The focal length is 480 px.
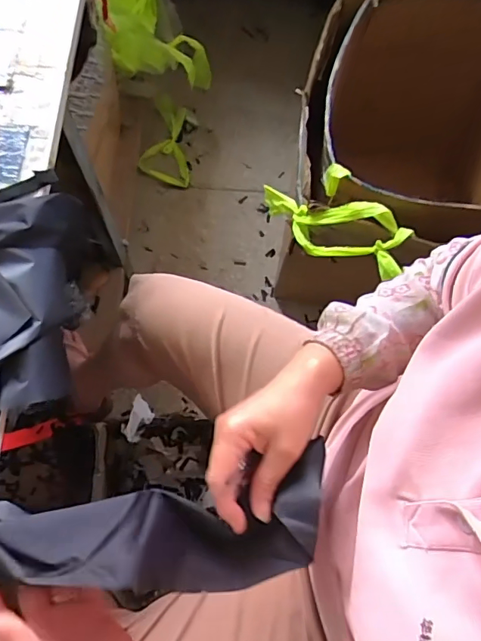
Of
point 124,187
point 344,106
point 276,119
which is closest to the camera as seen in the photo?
point 344,106

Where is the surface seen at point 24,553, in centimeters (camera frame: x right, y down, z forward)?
(-17.3, 18.7, 38.4)

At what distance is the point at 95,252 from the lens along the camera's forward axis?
1.133m

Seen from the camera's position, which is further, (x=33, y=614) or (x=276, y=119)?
(x=276, y=119)

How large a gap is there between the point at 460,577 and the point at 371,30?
3.569ft

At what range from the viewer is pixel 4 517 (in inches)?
16.92

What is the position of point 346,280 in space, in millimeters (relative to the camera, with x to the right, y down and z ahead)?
(295, -111, 1337)

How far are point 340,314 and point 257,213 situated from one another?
39.97 inches

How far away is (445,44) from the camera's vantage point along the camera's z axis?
1175 millimetres

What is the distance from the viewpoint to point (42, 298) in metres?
0.515

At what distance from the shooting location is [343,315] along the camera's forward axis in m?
0.437

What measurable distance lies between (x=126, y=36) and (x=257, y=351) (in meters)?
0.856

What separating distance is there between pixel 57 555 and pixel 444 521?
292 millimetres

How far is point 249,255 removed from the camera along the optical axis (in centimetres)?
134.0

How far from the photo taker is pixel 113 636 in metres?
0.379

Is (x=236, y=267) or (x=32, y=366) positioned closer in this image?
(x=32, y=366)

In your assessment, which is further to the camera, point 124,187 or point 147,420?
point 124,187

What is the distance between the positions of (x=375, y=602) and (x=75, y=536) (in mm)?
236

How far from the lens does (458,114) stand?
1.379m

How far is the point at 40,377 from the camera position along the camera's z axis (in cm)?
48.8

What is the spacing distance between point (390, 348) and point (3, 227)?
0.422 m

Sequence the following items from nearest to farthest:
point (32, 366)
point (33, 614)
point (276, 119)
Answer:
point (33, 614), point (32, 366), point (276, 119)

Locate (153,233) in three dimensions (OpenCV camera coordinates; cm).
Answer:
(-24.8, -24.6, 135.8)
